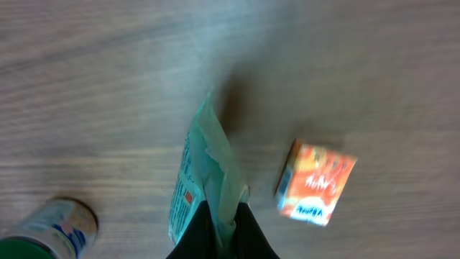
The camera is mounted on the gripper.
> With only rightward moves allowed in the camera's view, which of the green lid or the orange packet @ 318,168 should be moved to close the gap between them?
The green lid
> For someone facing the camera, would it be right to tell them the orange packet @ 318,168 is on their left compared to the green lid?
Yes
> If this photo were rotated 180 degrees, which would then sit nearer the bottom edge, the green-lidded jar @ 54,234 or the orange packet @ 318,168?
The orange packet
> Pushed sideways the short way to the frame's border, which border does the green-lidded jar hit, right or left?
Left
